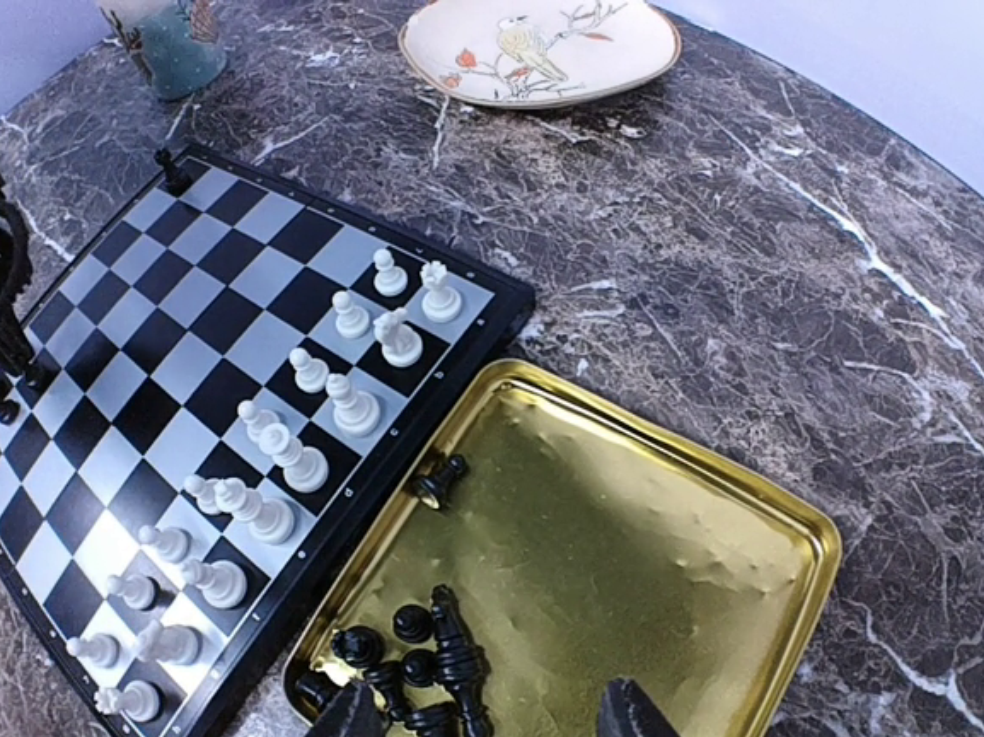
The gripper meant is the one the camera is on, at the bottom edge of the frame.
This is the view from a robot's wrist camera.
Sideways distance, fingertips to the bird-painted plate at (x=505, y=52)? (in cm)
right: 1.1

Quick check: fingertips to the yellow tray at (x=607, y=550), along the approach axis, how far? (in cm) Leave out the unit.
12.0

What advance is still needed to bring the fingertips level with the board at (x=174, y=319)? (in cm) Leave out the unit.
21.0

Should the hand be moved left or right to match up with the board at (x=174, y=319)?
left

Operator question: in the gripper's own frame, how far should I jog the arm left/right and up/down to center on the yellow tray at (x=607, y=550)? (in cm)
right: 4.8; down: 6.2

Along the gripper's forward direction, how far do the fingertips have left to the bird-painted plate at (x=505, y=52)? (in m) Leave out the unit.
0.381

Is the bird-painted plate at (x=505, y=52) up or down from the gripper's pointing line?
up

